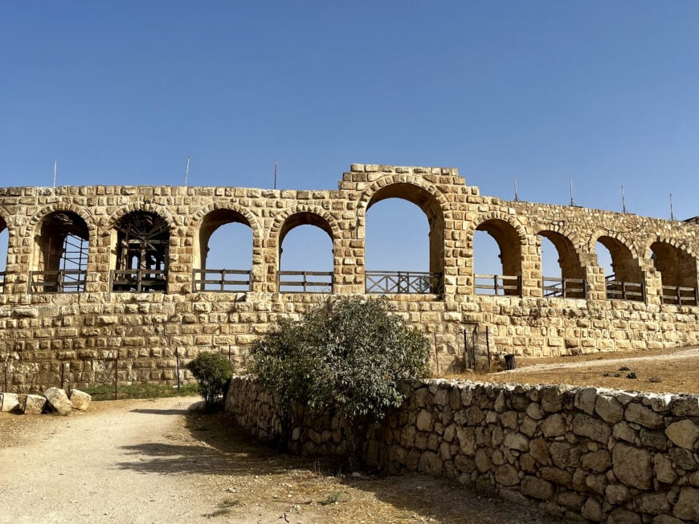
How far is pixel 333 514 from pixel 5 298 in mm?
17891

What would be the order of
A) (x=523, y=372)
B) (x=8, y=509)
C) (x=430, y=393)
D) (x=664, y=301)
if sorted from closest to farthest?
(x=8, y=509) < (x=430, y=393) < (x=523, y=372) < (x=664, y=301)

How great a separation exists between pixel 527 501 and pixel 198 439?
25.0 ft

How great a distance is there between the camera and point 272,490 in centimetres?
810

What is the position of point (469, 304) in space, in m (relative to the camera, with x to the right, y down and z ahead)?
(4.03, 1.42, 21.01)

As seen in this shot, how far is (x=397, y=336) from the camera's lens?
9.82 m

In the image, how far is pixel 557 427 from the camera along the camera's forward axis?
21.8 feet

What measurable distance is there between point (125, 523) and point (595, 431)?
496cm

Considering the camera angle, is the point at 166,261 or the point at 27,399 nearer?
the point at 27,399

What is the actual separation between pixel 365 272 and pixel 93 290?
8962 millimetres

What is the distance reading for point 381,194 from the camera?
2227 cm

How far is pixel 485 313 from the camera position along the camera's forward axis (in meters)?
21.0

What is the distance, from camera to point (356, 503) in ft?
24.0

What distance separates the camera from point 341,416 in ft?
32.2

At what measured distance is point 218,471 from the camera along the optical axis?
932 centimetres

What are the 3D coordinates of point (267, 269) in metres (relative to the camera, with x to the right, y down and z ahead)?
(-2.72, 0.24, 21.00)

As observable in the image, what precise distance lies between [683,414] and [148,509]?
5706 millimetres

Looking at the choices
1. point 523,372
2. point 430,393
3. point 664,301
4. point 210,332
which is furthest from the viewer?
point 664,301

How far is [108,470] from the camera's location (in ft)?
31.0

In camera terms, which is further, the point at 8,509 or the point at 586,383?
the point at 586,383

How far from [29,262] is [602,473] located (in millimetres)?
20123

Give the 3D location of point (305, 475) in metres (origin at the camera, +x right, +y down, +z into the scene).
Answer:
(-0.62, 3.05, 9.02)

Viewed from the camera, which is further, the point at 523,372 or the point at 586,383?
the point at 523,372
